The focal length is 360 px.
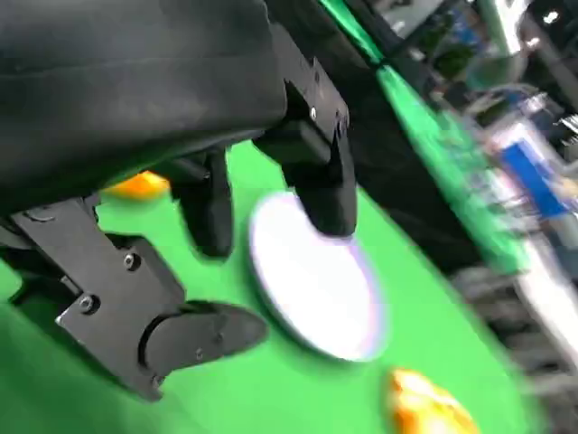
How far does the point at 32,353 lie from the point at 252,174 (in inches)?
10.96

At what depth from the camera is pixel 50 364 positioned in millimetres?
187

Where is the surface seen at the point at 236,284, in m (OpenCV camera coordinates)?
(-0.050, 0.057, 0.309)

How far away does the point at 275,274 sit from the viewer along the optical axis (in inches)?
13.56

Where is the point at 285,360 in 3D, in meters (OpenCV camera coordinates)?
(-0.007, 0.121, 0.303)

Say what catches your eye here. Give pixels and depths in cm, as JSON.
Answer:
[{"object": "round pale lilac plate", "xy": [316, 281], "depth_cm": 38.5}]

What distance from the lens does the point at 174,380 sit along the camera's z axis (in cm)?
22.8

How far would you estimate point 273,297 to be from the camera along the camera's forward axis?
308 mm

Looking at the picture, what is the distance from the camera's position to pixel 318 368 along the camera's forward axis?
0.325m

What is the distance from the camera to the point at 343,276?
0.426m

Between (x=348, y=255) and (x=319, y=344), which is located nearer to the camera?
(x=319, y=344)

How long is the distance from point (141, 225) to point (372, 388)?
0.277m

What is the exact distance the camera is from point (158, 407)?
0.212 metres

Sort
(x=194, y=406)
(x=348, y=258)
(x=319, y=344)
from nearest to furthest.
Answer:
(x=194, y=406)
(x=319, y=344)
(x=348, y=258)

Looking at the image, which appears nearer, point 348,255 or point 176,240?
point 176,240

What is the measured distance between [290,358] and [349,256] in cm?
18.5

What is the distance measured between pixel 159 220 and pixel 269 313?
0.124m

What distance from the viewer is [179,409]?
22.1 centimetres
